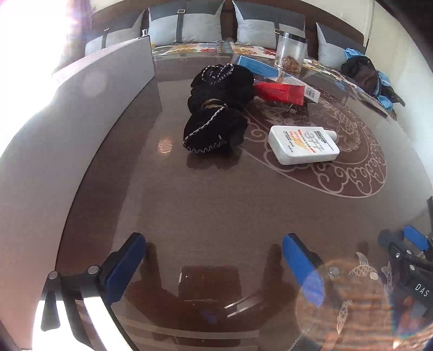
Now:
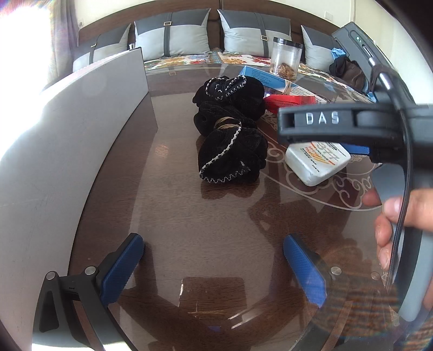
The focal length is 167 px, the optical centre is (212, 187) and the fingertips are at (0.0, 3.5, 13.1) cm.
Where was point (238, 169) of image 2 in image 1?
[216, 142]
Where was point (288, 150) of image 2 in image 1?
[270, 131]
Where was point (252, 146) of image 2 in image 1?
[230, 123]
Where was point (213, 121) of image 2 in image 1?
[201, 102]
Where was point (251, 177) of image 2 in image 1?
[228, 150]
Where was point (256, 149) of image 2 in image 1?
[233, 125]
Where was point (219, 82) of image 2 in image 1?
[213, 69]
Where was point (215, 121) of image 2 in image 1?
[203, 102]
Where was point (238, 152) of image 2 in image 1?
[217, 127]
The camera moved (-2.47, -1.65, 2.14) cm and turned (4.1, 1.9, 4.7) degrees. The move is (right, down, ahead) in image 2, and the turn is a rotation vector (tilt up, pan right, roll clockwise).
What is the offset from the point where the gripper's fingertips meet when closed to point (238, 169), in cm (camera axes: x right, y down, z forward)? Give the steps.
Same point in image 1: (216, 142)
Lens distortion: small
With the camera's turn undone = (216, 142) rotated by (-4.1, -1.9, -4.7) degrees = (207, 155)
Parallax in x = 207 − 238 = -31 px
Pixels from centre = 207 − 212 = -5 px
Depth = (focal length × move right − pixels from centre × move ahead) / parallax = (167 × (-2.47) − (-5) × 2.14) / (-31) = (-412.49 − (-10.7)) / (-31) = -401.79 / (-31) = 13.0 cm
Right of the camera = (x − centre x) × depth / focal length = (238 − 212) × 13.0 / 167 = 2.0 cm
Down from the camera = (y − centre y) × depth / focal length = (169 − 187) × 13.0 / 167 = -1.4 cm
From the fingertips = (right, down, depth) − fingertips = (2.0, -1.4, 13.0) − (0.0, 3.5, 13.1) = (2.0, -4.9, -0.1) cm
Between the fingers? no
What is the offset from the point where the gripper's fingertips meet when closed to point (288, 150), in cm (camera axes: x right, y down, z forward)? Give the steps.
Same point in image 1: (270, 131)
Lens distortion: too large to triangulate
Depth ≈ 15.0 cm
Right of the camera ≈ 7.5 cm
Down from the camera ≈ -3.7 cm
From the fingertips = (right, down, depth) − fingertips = (7.5, -3.7, 15.0) − (0.0, 3.5, 13.1) = (7.5, -7.2, 1.9) cm
Between the fingers? no
